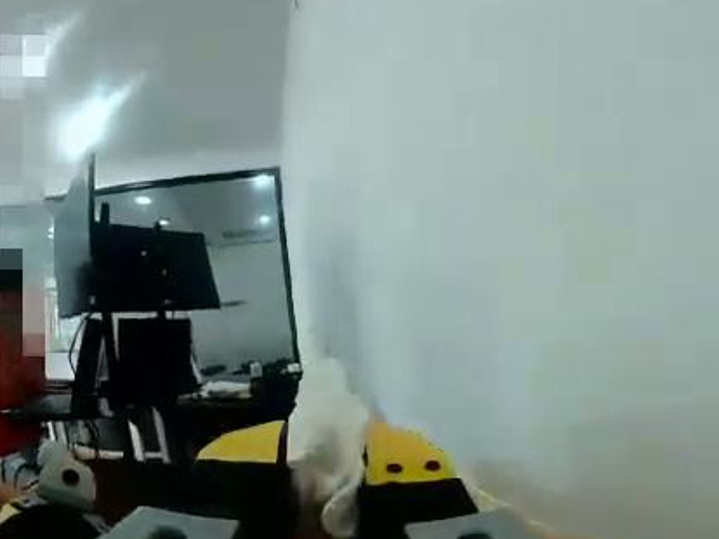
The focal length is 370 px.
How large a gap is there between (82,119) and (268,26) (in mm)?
1287

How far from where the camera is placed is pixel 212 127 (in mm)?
2134

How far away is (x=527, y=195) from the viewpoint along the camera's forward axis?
0.873 ft

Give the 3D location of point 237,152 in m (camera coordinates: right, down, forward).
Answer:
(-0.890, -0.860, 2.485)

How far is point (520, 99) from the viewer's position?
253mm

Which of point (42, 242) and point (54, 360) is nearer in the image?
point (54, 360)

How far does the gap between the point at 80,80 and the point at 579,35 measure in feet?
7.049

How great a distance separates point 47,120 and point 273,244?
1.842 meters

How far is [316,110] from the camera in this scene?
1.076 m

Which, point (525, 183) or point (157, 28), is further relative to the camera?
point (157, 28)

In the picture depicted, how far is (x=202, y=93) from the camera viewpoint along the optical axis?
1.773 metres

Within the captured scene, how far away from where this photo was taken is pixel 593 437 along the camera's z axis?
0.202 m

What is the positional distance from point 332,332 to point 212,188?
6.428 ft

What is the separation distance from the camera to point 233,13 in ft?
4.214

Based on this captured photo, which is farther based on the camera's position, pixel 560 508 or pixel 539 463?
pixel 539 463

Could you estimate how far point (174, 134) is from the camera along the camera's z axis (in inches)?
81.71

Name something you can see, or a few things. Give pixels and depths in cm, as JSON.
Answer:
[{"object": "stand", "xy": [145, 294], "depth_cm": 107.1}, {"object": "white wall", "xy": [591, 188], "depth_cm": 20.3}]

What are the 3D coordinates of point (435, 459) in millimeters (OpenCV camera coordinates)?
(21, 50, 87)
